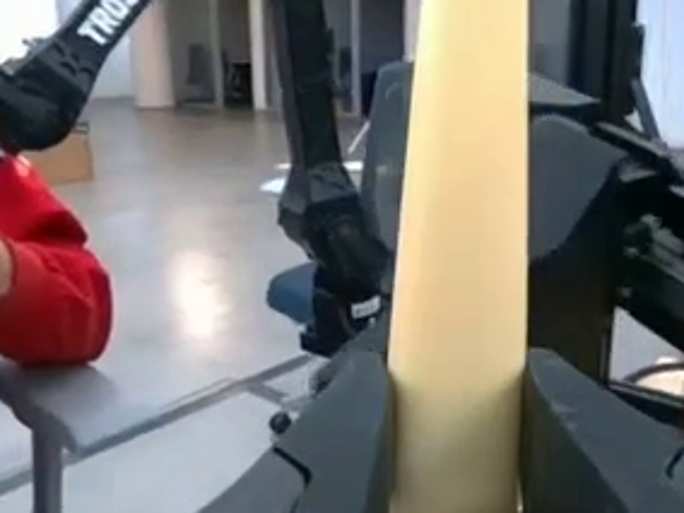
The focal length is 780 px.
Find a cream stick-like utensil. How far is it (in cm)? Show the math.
Location: (456, 174)
Endpoints: (398, 267), (526, 274)
Apparent span = sqrt((526 - 398)^2 + (274 - 267)^2) = 128 px
Actual span: about 1.6 cm
Distance = focal length * actual span / apparent span = 780 * 1.6 / 128 = 9.8 cm
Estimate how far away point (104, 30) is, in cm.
50.8
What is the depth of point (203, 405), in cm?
248.4
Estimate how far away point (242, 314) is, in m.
3.320
